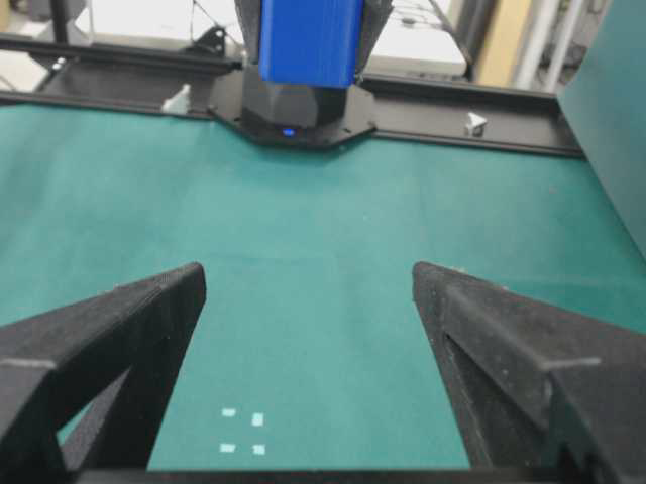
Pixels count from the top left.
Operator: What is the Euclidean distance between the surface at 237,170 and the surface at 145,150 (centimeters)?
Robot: approx. 9.8 centimeters
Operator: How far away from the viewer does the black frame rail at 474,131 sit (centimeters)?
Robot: approx. 79.0 centimeters
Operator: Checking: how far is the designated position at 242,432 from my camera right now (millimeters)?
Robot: approx. 433 millimeters
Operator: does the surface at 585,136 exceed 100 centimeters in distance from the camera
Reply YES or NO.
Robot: NO
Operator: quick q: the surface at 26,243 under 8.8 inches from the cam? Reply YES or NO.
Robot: NO
